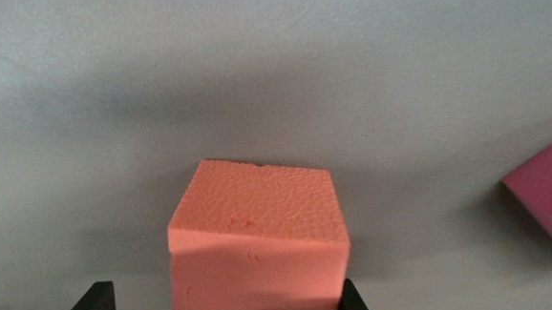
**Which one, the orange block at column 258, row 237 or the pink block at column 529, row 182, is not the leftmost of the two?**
the pink block

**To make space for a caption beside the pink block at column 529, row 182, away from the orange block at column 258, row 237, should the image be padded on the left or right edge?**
right

